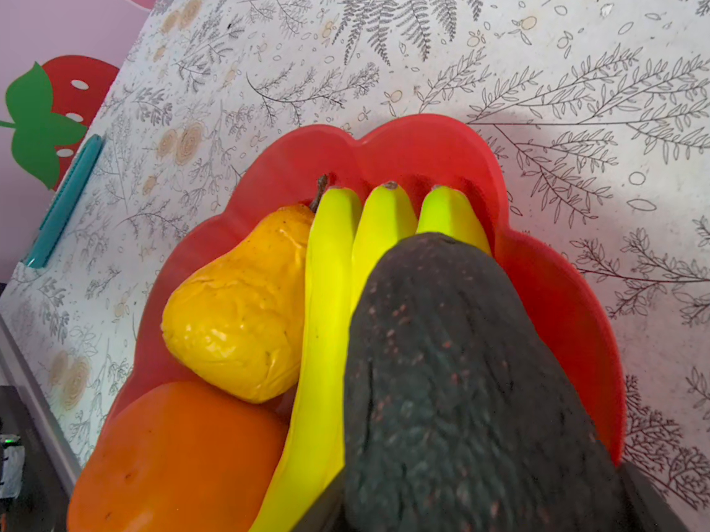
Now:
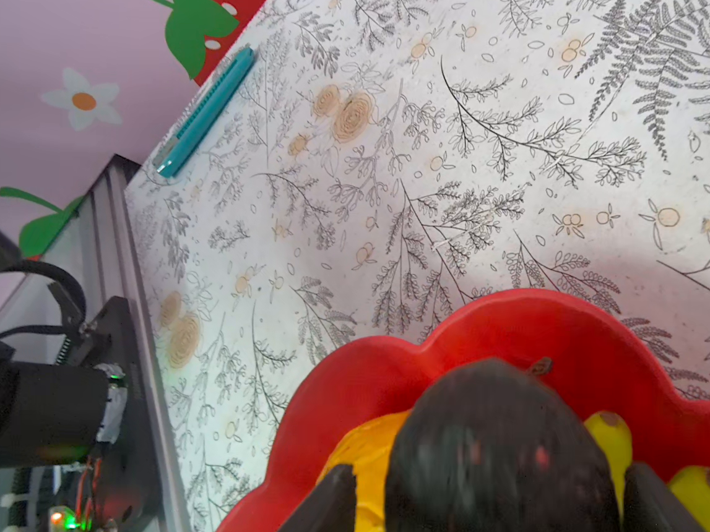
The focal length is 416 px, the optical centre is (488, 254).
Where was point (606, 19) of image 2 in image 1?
[344, 2]
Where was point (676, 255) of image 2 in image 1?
[403, 114]
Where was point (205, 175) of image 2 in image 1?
[74, 249]
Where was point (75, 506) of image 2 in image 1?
out of view
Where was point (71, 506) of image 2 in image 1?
out of view
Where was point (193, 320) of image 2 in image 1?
[81, 362]
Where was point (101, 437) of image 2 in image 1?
[2, 493]
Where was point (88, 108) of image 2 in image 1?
out of view
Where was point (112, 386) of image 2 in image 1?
[7, 448]
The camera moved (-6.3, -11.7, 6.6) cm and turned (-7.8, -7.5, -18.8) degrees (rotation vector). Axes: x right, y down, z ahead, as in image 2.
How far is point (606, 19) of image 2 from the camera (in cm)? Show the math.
Match in image 1: (344, 2)
Lens distortion: small, but non-square pixels can throw off triangulation
Depth: about 22.4 cm
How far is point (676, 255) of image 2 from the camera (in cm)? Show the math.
Match in image 1: (403, 114)
Lens distortion: small, but non-square pixels can throw off triangulation
Depth: about 17.0 cm
